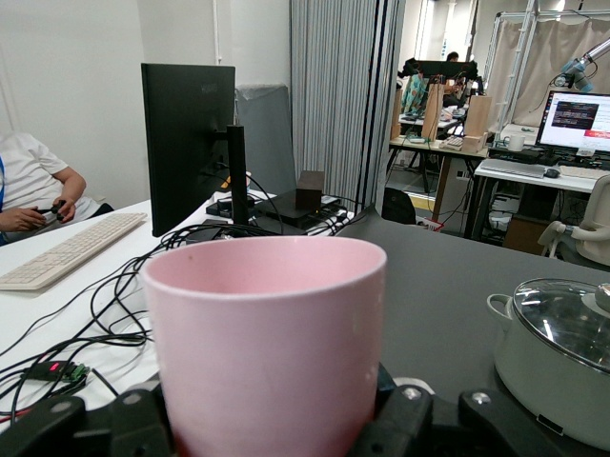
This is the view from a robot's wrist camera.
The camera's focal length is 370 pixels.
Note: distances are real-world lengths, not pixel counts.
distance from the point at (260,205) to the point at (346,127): 5 ft
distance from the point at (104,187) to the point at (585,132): 9 ft
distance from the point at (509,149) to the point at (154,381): 9 ft
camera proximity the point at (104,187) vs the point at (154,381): the point at (154,381)
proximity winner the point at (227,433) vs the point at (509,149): the point at (227,433)
